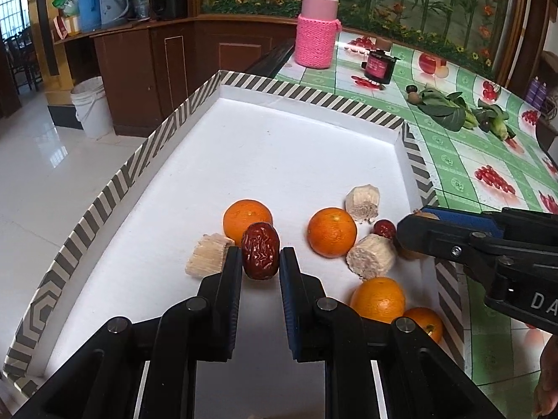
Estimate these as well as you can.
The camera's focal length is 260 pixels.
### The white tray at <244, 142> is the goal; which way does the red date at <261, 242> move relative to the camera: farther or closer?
Farther.

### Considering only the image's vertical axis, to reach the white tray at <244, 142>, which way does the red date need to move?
Up.

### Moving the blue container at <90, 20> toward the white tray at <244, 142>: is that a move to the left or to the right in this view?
Right.

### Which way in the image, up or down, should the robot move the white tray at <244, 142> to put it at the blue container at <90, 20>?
Up.

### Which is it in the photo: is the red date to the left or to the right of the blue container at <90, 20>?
Right.

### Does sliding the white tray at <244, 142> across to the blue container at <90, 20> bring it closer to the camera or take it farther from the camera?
Farther.

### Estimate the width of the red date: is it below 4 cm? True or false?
True.

